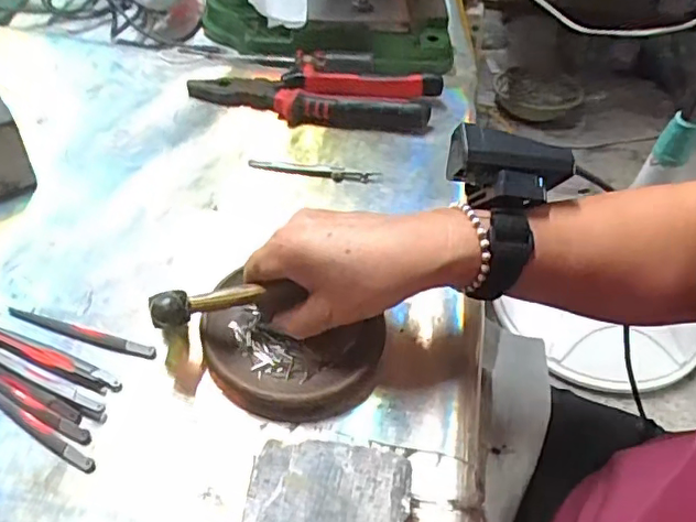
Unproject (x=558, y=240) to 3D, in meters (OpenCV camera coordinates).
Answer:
(0.122, -0.012, 0.359)

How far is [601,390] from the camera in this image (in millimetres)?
997

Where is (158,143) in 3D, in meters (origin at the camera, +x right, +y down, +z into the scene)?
(-0.161, -0.099, 0.525)

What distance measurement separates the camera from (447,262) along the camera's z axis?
0.34 metres

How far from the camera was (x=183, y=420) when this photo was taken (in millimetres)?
371

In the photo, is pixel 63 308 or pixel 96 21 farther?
pixel 96 21

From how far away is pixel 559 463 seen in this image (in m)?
0.50

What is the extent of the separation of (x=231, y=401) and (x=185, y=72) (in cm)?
35.2

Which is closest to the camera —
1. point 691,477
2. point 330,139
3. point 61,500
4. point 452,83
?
point 691,477

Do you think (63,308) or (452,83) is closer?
(63,308)

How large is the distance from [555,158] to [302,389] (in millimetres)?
200

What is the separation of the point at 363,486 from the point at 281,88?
0.37m

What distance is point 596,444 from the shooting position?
487mm

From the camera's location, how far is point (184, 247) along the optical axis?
0.45 metres

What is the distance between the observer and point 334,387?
1.202 feet

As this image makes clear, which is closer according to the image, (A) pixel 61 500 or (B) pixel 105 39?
(A) pixel 61 500

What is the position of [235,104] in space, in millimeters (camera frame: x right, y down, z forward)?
(-102, -142, 561)

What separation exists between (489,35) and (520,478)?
1469 millimetres

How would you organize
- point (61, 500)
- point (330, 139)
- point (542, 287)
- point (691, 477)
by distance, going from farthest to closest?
point (330, 139) > point (542, 287) > point (61, 500) > point (691, 477)

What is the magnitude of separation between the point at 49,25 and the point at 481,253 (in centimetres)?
56.6

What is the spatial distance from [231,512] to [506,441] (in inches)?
7.91

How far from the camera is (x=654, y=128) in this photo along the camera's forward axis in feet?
4.93

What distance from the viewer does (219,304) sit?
0.37 m
